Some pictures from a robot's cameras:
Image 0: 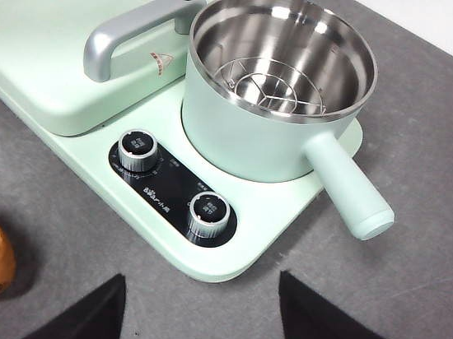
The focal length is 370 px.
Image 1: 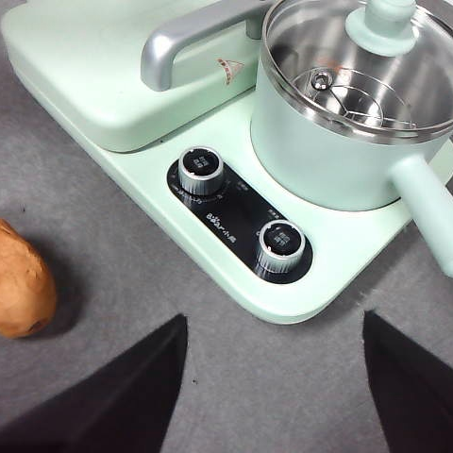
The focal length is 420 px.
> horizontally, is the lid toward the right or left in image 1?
right
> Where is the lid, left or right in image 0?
left
